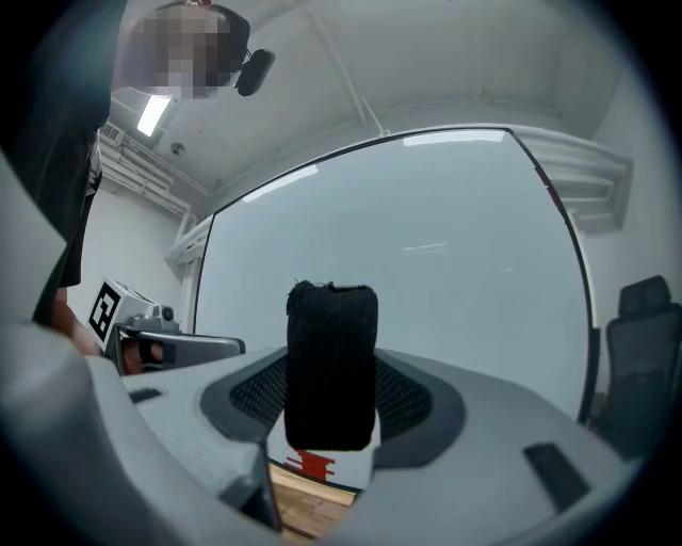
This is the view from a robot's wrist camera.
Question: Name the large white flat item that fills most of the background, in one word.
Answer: Whiteboard

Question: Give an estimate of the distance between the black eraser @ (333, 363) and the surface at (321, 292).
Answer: 4.3 cm

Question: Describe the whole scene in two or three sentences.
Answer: A grey gripper with black mesh-textured fingers is in the foreground, with a black, fuzzy-edged block between them. Behind it is a large whiteboard in a white room, with an office chair on the right. A person in dark clothing, whose face is pixelated, stands on the left near a device with a black-and-white square marker.

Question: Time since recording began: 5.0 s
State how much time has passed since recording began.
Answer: 5.0 seconds

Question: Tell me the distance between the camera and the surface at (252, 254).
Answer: 48.2 cm

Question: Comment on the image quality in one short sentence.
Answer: The view has strong fisheye distortion with dark, rounded corners.

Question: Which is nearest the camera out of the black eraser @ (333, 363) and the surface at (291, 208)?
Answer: the black eraser @ (333, 363)

